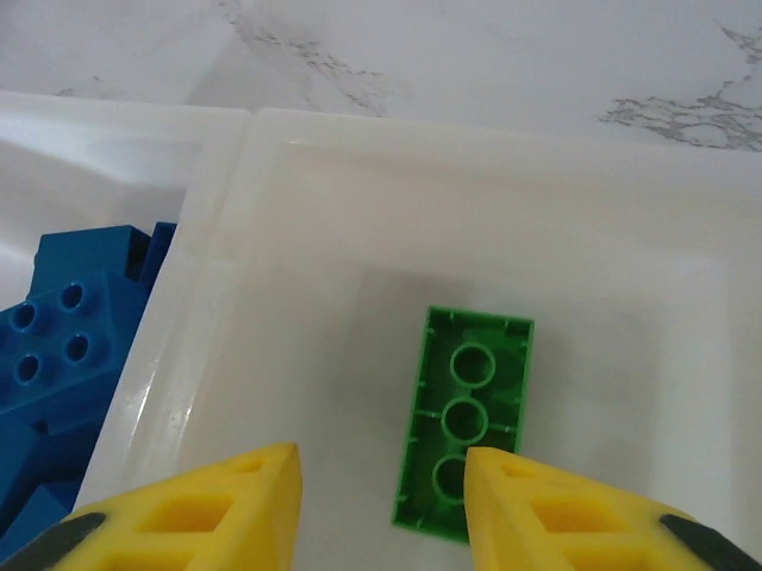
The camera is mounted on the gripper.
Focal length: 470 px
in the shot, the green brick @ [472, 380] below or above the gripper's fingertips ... above
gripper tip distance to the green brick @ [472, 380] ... 5.1cm
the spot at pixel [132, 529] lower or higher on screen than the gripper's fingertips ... lower
